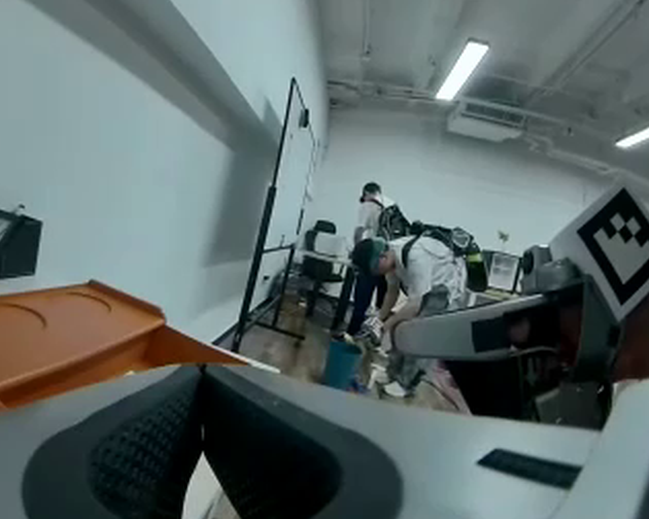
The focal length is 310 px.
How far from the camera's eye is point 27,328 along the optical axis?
0.228 m

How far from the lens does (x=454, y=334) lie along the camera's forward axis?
22.4 centimetres

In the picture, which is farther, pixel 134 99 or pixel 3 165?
pixel 134 99

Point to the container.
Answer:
(33, 332)

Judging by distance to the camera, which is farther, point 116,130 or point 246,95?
point 246,95

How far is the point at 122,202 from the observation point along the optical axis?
880mm

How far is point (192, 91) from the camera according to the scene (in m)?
1.147

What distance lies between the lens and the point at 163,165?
1079mm

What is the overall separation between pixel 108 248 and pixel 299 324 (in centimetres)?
318.8

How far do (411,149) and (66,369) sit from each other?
601.1cm

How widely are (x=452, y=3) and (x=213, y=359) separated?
13.552 ft

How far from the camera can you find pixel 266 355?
2762 mm

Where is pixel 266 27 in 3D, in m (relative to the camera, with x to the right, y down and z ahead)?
(-0.224, -1.266, 1.444)

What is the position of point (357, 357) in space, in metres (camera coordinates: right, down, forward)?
(0.287, 0.788, 2.644)

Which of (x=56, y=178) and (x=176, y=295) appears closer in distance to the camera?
(x=56, y=178)

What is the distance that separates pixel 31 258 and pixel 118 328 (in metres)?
0.401

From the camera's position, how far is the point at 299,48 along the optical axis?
2338 mm

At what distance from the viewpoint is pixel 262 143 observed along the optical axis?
7.398ft
